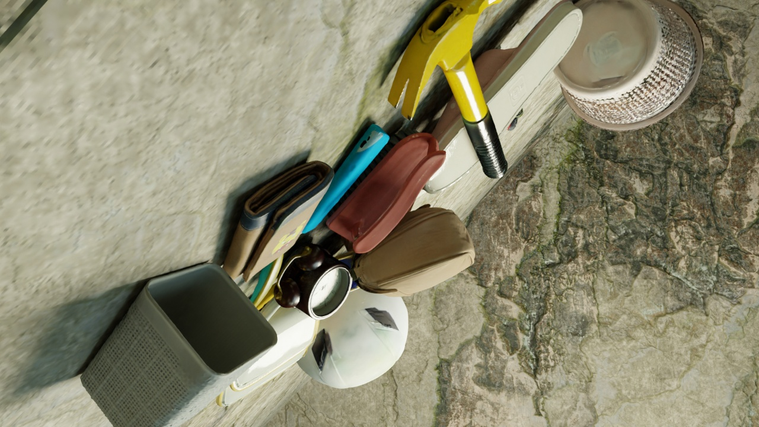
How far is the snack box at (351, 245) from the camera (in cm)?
71.3
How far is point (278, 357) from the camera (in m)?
0.688
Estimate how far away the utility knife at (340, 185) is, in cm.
54.8
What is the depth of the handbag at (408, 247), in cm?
70.5
